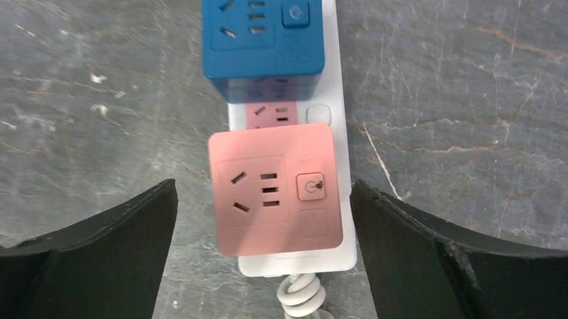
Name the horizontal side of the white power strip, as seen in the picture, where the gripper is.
left

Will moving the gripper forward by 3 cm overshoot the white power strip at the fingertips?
No

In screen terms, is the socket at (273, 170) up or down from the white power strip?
down

